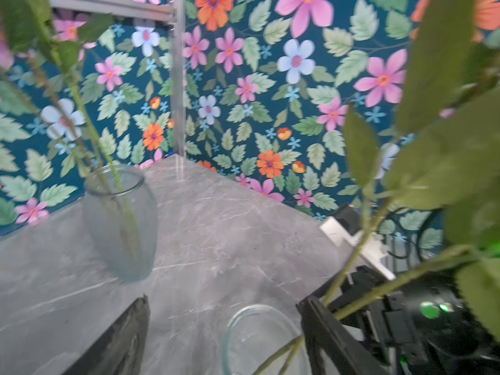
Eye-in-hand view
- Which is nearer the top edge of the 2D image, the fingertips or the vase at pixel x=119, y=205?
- the vase at pixel x=119, y=205
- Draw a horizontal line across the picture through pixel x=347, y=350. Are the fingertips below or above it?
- above
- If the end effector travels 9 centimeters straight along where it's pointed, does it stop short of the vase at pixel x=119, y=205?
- yes
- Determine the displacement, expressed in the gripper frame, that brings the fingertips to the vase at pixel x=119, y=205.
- left: 14.3 centimeters; down: 5.7 centimeters; forward: 18.7 centimeters
